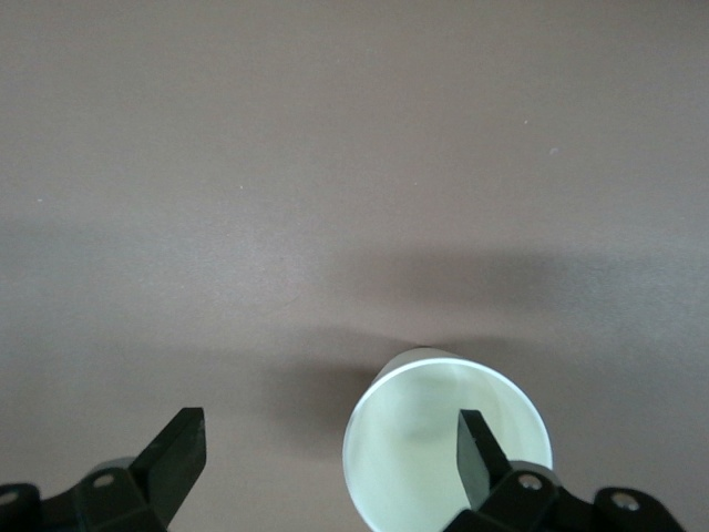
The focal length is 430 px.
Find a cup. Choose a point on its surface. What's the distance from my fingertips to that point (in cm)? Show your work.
Where the fingertips would meet: at (331, 433), depth ~ 16.4 cm
Cup: at (402, 479), depth ~ 20.1 cm
Ahead = object depth - fingertip depth = 20.1 - 16.4 = 3.7 cm
Right of the fingertips ~ 3.1 cm
Down from the fingertips ~ 3.6 cm
Straight-line distance = sqrt(ahead**2 + right**2 + down**2) = sqrt(3.7**2 + 3.1**2 + 3.6**2) = 6.0 cm
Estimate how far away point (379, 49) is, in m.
0.244
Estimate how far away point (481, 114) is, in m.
0.241
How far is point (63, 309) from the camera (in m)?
0.254
